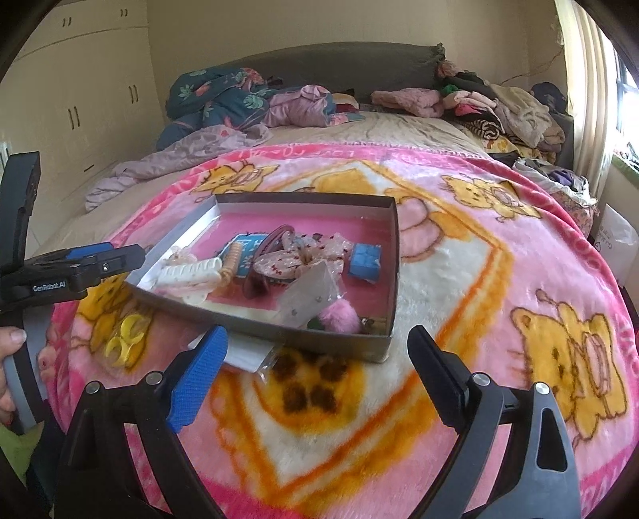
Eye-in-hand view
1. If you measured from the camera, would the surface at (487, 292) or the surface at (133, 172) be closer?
The surface at (487, 292).
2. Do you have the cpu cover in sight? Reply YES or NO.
NO.
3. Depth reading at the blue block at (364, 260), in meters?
Around 0.241 m.
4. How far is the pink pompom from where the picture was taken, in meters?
Around 0.185 m.
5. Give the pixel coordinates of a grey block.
There isn't a grey block in this view.
